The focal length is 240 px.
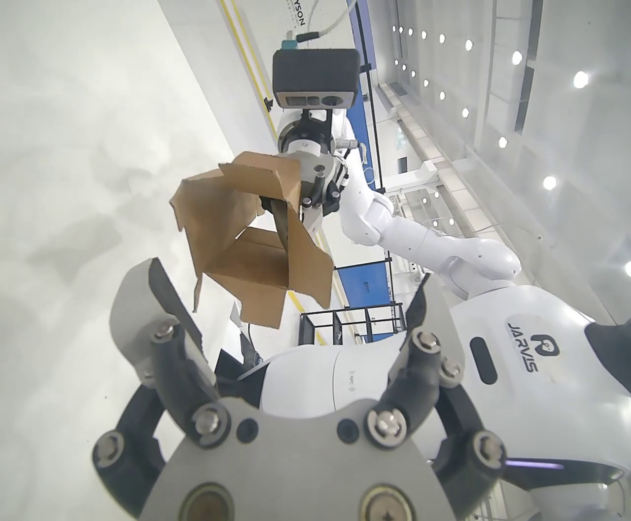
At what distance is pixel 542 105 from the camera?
2.95 metres

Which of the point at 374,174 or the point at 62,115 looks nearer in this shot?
the point at 62,115

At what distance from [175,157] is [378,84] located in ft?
24.43

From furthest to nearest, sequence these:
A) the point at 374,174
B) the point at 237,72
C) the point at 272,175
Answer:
the point at 374,174, the point at 237,72, the point at 272,175

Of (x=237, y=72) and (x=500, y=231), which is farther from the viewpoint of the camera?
(x=500, y=231)

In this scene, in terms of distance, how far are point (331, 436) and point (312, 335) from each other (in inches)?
108.70

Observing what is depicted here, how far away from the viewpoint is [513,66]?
3.16 metres

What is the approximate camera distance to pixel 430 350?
7.6 centimetres

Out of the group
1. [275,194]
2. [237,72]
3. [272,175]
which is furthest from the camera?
[237,72]

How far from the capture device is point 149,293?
8.6 cm

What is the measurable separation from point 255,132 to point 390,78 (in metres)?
5.58

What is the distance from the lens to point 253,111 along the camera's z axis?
2.37m

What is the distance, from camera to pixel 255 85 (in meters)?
2.54

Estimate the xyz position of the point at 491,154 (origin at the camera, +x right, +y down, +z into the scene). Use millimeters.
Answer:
(3509, -2041, 4152)

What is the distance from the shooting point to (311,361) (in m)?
0.52

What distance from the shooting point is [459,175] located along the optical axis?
4.92 m

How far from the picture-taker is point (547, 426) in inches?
10.00

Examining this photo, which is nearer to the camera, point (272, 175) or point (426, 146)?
point (272, 175)

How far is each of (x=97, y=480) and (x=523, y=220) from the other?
5.40 metres

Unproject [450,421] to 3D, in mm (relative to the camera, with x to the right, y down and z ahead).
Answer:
(47, 50, 72)

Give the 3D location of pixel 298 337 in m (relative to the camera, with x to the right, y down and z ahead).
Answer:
(-0.033, 0.772, 2.526)

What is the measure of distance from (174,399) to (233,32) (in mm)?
3230

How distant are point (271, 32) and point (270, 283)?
312.1cm
